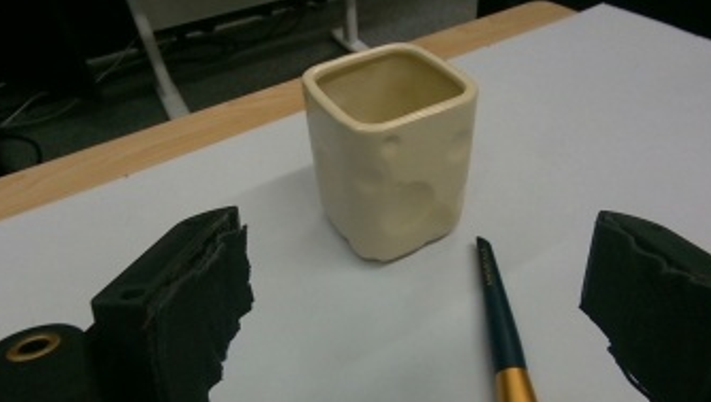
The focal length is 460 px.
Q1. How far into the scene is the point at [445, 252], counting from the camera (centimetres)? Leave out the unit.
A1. 30.2

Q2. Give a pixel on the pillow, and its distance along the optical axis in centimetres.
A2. Pillow not found.

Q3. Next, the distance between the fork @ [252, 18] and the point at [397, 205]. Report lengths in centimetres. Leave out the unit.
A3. Can't see any fork.

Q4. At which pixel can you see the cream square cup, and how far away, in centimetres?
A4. [392, 145], 23.2 cm

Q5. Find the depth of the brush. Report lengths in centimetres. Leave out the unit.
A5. 22.8

